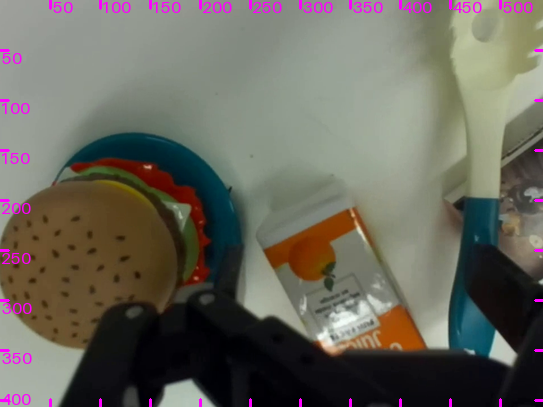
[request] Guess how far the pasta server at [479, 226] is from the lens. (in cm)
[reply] 16.0 cm
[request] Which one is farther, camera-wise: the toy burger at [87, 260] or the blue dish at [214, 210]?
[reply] the blue dish
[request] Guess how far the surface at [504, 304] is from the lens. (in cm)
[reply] 13.3 cm
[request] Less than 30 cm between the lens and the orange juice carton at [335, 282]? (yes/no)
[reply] yes
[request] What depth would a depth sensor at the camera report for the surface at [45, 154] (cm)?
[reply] 20.7 cm
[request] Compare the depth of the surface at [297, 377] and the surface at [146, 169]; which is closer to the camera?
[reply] the surface at [297, 377]
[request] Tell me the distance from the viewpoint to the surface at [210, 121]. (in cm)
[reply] 19.3 cm
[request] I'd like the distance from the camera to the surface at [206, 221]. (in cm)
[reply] 18.9 cm
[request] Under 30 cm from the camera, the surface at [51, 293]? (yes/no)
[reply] yes
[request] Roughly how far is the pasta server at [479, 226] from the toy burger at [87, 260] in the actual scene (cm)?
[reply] 14.4 cm
